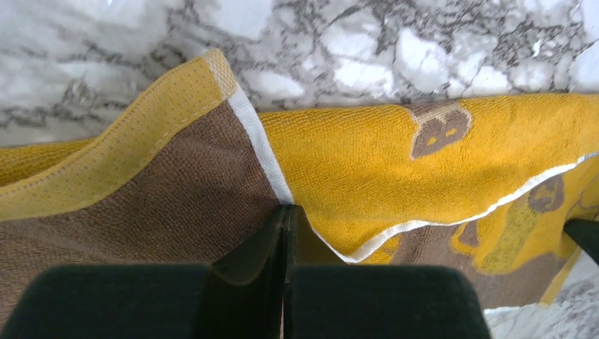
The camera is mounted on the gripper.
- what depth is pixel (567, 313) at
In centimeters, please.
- 39.9 centimeters
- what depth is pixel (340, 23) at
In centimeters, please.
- 12.6 centimeters
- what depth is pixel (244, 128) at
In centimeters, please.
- 12.0 centimeters
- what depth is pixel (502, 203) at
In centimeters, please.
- 19.7 centimeters
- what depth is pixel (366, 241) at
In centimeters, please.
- 17.6 centimeters
